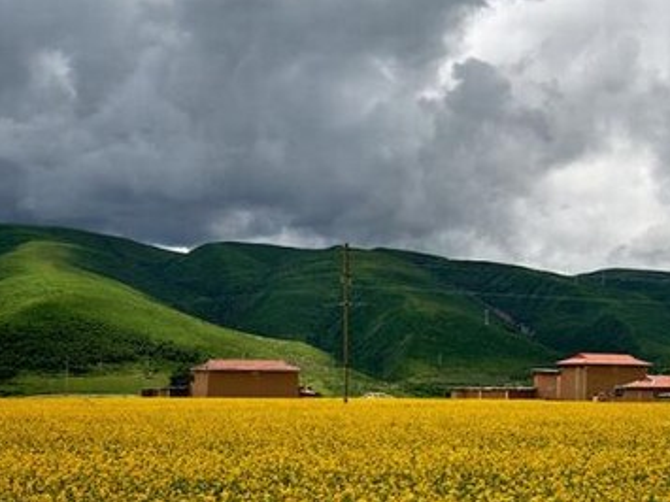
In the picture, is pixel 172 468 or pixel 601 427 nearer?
pixel 172 468

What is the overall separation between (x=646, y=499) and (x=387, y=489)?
19.1 ft

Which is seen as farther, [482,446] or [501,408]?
[501,408]

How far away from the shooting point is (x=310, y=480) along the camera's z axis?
25.3 metres

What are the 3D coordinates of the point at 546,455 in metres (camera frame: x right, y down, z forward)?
(6.12, 5.94, 29.56)

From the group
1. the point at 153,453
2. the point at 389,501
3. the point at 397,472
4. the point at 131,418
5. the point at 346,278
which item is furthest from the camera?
the point at 346,278

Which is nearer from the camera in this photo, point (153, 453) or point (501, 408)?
point (153, 453)

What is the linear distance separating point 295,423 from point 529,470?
1922 cm

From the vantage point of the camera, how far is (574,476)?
976 inches

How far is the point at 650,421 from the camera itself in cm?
4597

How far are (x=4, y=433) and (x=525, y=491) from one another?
23011mm

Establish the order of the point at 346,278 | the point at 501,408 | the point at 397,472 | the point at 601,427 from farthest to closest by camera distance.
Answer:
the point at 346,278, the point at 501,408, the point at 601,427, the point at 397,472

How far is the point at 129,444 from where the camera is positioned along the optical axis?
35.8 metres

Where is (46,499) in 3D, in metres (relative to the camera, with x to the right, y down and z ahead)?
(-5.77, 4.99, 21.52)

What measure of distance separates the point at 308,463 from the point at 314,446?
18.6 feet

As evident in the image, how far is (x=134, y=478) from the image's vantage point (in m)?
25.5

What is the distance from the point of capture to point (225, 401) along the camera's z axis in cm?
7553

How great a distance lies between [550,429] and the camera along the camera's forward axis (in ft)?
136

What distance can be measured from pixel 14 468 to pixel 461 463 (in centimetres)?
1135

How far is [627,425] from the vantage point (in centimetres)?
4275

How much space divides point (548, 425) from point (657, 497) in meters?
22.3

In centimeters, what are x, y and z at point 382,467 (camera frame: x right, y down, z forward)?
(125, 563, 2696)

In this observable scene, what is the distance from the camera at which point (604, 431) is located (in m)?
40.0
